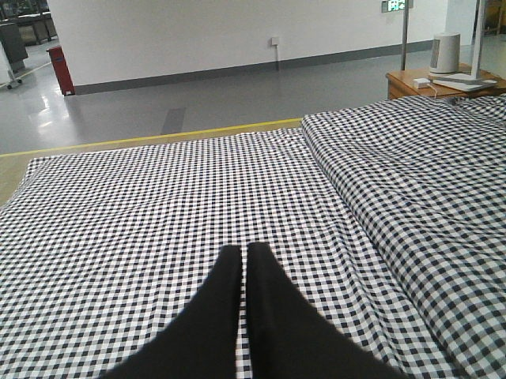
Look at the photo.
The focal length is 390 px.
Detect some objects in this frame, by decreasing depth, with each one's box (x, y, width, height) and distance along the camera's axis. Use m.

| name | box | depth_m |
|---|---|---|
| brown wooden table | [386, 64, 120, 35] | 1.878 |
| white cylindrical object | [430, 32, 30, 41] | 1.790 |

